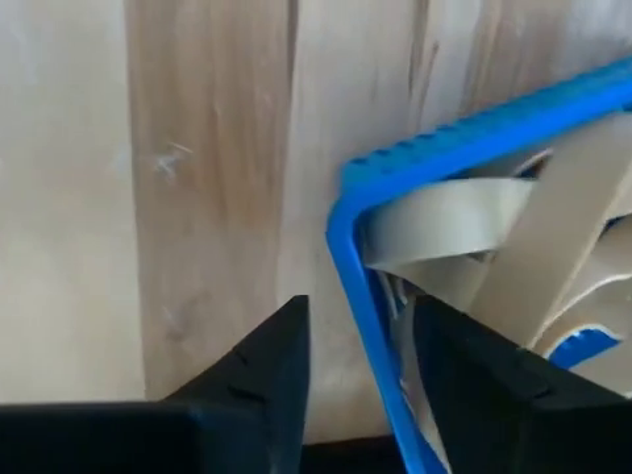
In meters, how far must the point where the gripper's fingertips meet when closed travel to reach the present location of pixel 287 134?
0.056

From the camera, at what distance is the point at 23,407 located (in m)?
0.035

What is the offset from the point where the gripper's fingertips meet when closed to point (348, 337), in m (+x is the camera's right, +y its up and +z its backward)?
(-0.002, -0.019, -0.050)

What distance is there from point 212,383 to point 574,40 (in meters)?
0.151

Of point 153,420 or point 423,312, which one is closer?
point 153,420

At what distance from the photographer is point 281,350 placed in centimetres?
7.3

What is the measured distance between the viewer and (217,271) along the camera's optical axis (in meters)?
0.138

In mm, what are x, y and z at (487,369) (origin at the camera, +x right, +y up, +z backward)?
(28, -21, -67)

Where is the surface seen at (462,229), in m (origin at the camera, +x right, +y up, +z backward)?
(0.035, 0.002, -0.100)

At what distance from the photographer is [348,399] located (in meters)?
0.171

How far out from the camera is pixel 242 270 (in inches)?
5.49

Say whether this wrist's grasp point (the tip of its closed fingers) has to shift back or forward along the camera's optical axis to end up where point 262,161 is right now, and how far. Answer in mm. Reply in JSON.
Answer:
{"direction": "forward", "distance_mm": 19}

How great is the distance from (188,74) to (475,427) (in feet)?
0.351

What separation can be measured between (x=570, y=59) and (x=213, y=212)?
12.7 centimetres

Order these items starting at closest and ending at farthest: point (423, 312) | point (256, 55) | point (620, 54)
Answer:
point (423, 312) < point (256, 55) < point (620, 54)

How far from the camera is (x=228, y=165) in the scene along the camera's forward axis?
0.126 meters

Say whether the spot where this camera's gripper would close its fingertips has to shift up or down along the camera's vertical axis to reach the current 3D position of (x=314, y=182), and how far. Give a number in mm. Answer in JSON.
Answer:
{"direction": "up", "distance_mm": 35}

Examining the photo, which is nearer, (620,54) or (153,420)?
(153,420)

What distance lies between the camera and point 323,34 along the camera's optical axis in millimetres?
119

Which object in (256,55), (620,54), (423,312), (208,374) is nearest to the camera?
(208,374)

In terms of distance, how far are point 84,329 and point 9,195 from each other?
4.5 cm

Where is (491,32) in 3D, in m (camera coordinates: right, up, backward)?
(0.054, 0.063, -0.129)

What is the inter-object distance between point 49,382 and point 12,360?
1.3 centimetres

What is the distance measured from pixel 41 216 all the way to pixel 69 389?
5.9 centimetres

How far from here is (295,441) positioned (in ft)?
0.268

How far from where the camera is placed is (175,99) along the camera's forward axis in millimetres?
116

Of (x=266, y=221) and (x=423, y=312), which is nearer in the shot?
(x=423, y=312)
